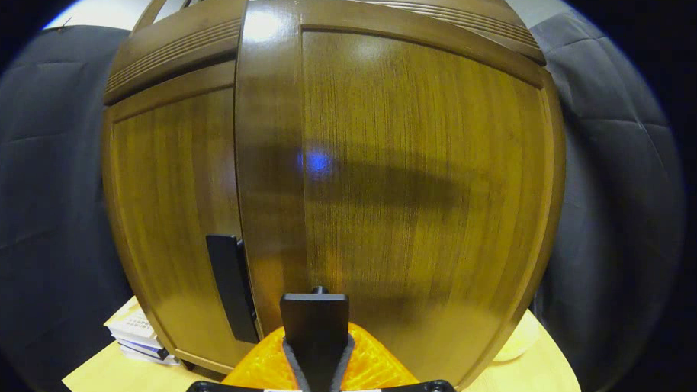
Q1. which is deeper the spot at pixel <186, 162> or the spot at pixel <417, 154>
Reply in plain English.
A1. The spot at pixel <186, 162> lies farther out.

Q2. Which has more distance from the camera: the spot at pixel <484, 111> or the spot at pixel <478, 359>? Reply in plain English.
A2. The spot at pixel <478, 359> is further away.

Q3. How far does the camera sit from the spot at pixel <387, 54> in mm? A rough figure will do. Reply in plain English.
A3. Roughly 155 mm from the viewpoint.

